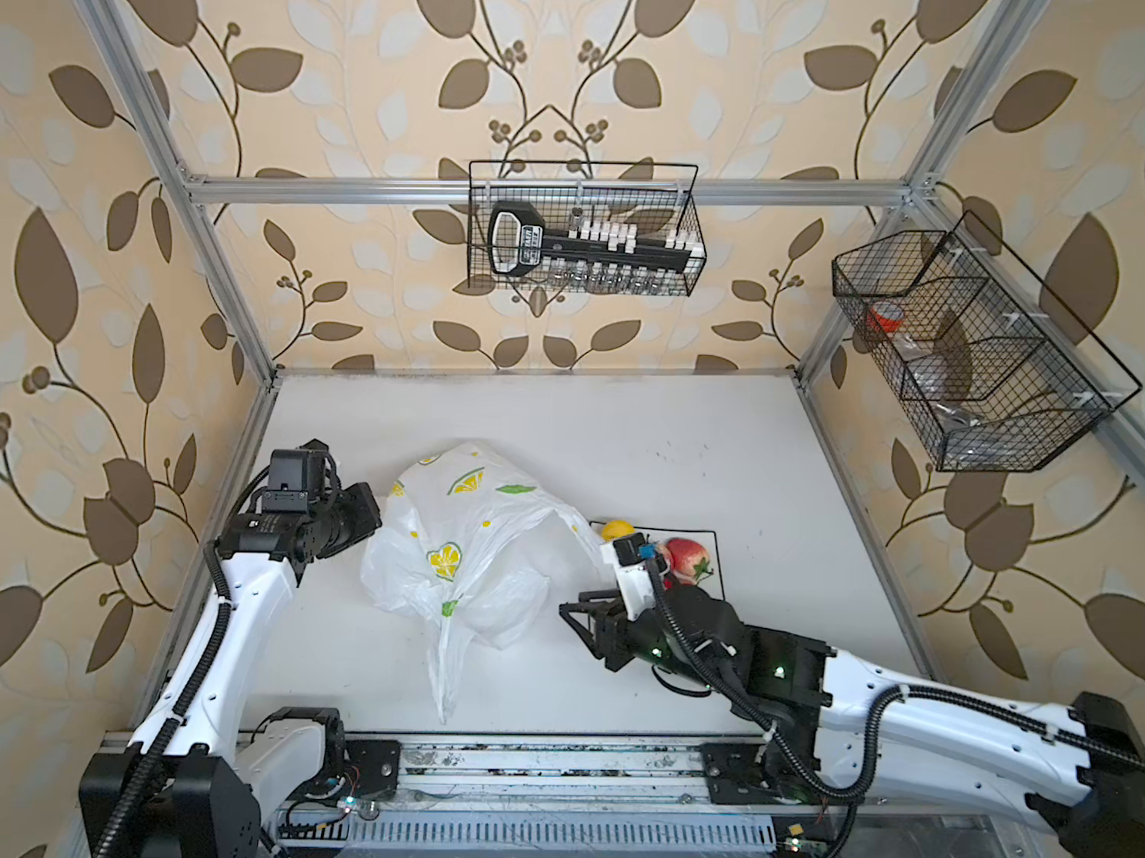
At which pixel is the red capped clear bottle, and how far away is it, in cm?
(885, 317), 89.5 cm
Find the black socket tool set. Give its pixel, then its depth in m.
(519, 244), 0.864 m
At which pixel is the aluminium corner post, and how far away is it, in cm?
(828, 338), 117.1 cm
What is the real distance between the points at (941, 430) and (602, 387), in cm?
63.9
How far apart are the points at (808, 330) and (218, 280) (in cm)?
117.4
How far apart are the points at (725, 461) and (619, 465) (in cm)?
20.3
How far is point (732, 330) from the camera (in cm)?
118.0
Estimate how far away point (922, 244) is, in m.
0.94
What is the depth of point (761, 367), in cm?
126.3
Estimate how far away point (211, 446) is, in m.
1.02
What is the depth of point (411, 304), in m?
1.13
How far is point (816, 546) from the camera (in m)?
0.96
